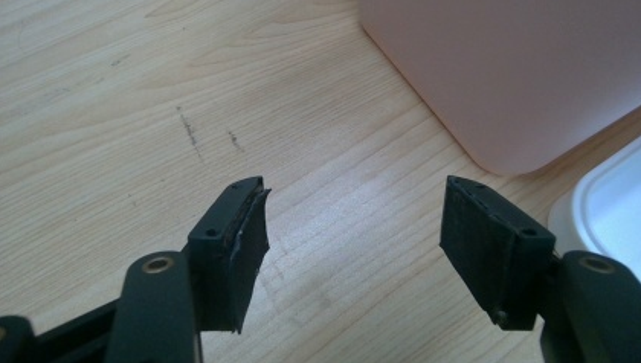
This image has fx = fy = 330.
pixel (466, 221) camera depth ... 9.1 centimeters.
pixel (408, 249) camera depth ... 16.3 centimeters.
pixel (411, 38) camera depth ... 17.1 centimeters.
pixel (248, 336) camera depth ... 15.2 centimeters.
